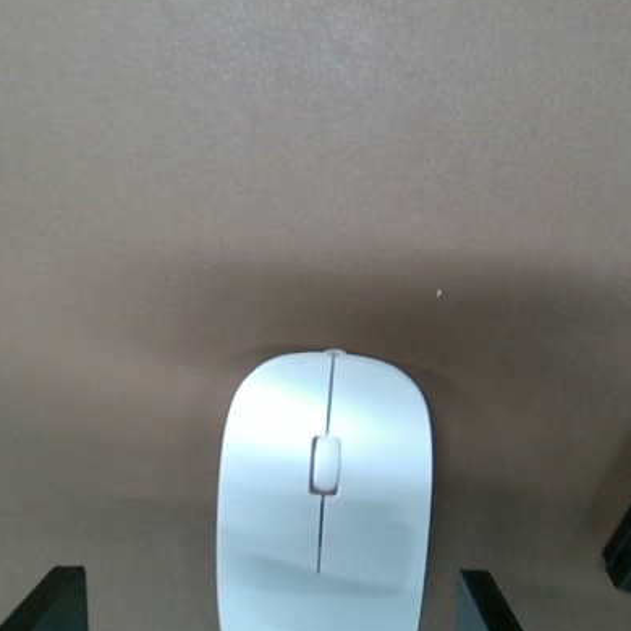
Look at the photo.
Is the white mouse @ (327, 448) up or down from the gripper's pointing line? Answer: up
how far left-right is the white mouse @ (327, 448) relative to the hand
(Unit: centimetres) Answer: 1.4 right
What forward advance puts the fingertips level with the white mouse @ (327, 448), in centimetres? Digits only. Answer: 1.0
